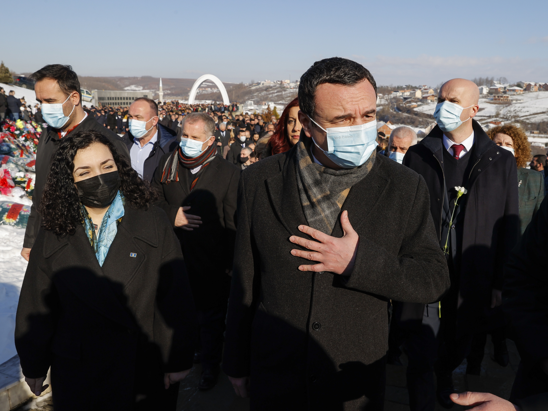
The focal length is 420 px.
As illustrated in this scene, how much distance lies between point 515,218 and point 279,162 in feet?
6.17

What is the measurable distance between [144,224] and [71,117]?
66.1 inches

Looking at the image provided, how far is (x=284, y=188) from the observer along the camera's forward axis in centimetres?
166

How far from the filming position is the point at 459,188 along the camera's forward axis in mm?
2786

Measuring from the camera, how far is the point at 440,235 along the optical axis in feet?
9.42

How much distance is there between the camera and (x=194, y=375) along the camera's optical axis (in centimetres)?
337

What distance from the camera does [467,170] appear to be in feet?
9.47

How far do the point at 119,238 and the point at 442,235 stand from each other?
6.78 feet

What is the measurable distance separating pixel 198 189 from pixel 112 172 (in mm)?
1203

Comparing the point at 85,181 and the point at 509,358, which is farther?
the point at 509,358

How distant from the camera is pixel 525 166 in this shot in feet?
14.2

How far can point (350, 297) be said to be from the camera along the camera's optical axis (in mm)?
1564

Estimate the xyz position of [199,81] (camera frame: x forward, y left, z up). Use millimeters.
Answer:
(73723, 13018, 21664)

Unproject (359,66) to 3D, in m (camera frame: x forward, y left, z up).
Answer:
(1.56, -0.31, 0.51)

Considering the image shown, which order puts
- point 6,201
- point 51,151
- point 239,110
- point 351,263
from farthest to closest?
point 239,110 → point 6,201 → point 51,151 → point 351,263

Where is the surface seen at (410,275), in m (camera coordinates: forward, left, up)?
(1.50, -0.48, -0.25)

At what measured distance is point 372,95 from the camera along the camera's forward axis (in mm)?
1597

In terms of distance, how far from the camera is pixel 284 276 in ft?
5.22

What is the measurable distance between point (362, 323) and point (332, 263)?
310 mm

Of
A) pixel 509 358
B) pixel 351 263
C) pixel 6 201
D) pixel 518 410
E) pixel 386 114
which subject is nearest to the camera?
pixel 518 410

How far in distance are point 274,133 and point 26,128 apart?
41.7ft

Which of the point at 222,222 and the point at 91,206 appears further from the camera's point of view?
the point at 222,222
